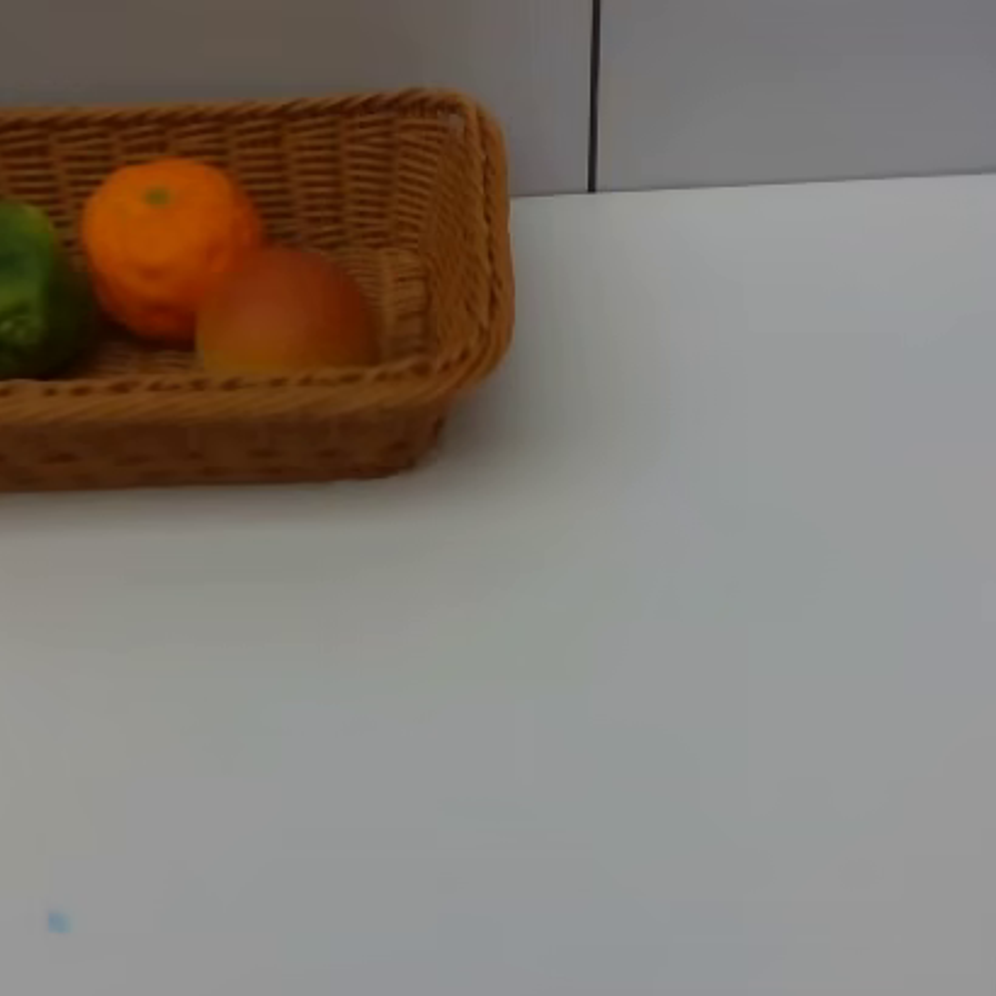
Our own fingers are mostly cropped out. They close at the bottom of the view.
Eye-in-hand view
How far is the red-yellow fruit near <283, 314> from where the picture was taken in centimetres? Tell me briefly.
51.9 cm, roughly.
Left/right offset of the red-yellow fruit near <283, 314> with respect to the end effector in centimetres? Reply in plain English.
Roughly 5.6 cm to the left for the red-yellow fruit near <283, 314>.
